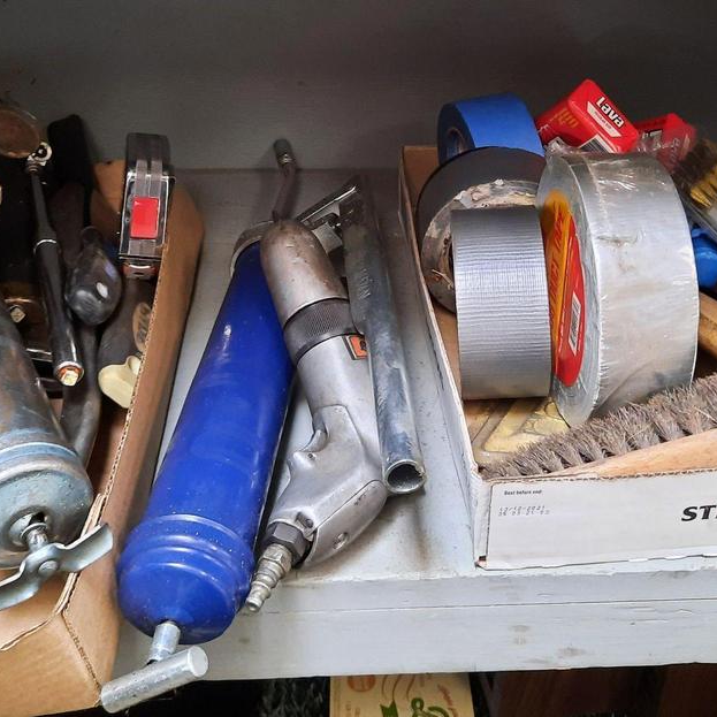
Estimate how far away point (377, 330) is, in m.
0.557
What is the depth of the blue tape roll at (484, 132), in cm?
69.1
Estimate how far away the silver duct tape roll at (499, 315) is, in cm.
54.2
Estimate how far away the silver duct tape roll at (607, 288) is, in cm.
51.1
